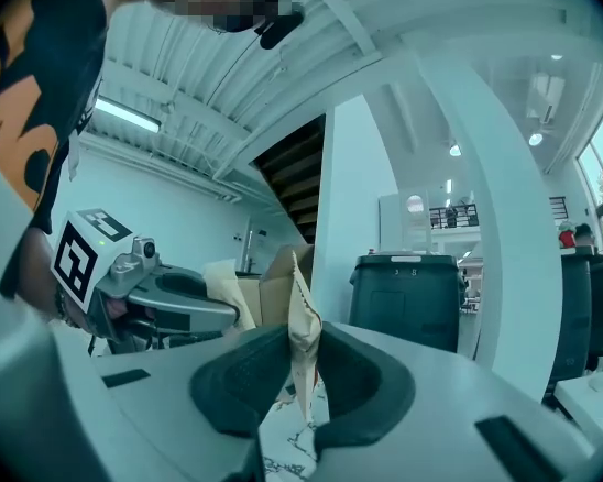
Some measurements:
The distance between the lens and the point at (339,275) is 105.8 centimetres.
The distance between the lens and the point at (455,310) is 54.3 centimetres.
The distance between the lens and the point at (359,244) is 131.4 centimetres.
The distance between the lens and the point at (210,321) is 13.4 centimetres.
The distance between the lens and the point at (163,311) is 11.2 centimetres.
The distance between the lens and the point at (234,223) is 343.1 centimetres.
